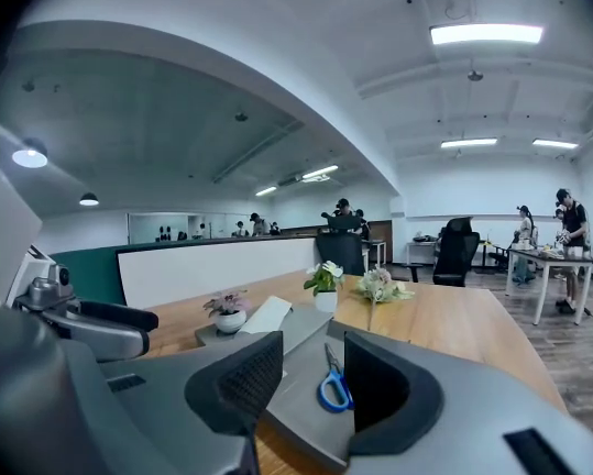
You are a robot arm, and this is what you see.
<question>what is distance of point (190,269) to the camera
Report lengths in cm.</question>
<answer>59.6 centimetres.</answer>
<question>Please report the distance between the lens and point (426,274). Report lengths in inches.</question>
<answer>123.3 inches.</answer>
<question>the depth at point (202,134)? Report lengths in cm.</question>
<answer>331.3 centimetres.</answer>
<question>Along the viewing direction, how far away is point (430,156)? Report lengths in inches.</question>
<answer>138.6 inches.</answer>
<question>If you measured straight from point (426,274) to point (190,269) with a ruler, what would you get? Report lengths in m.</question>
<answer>4.298 metres.</answer>
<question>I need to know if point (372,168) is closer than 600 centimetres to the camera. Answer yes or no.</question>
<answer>Yes.</answer>
